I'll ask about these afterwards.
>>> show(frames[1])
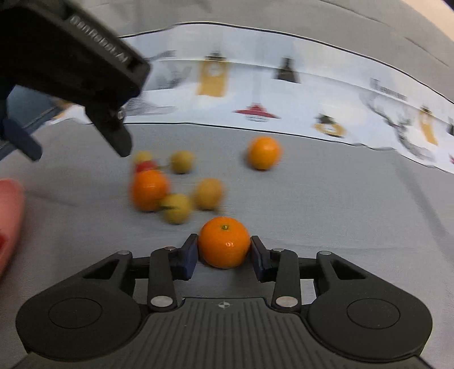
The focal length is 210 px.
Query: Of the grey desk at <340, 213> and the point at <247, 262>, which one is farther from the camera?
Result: The grey desk at <340, 213>
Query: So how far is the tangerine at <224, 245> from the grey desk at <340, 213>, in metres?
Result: ~0.138 meters
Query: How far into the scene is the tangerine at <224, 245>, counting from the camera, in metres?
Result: ~0.121 meters
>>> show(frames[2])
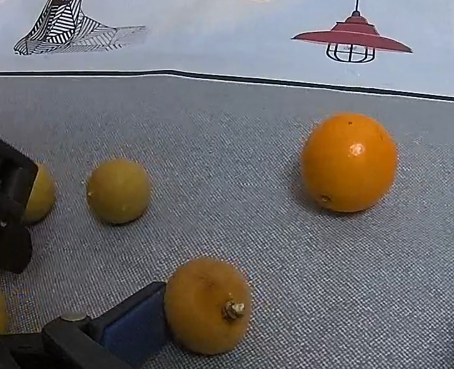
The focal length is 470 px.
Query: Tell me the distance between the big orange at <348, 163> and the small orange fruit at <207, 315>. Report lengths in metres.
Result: ~0.076 meters
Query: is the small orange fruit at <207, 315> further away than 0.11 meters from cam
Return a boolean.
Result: True
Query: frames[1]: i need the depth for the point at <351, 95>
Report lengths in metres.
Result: ~0.411 meters
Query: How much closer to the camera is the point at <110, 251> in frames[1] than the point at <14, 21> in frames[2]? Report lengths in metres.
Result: 0.240 meters
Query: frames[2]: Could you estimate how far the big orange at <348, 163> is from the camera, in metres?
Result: ~0.167 meters
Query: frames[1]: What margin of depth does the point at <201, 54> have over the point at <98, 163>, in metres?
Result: ~0.146 meters
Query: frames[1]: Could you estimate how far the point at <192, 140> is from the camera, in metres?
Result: ~0.290 meters
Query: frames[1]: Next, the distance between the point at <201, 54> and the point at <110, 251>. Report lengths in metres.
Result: ~0.422 meters
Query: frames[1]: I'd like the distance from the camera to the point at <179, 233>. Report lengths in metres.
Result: ~0.171 meters
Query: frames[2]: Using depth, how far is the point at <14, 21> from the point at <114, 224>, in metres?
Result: ~0.306 meters
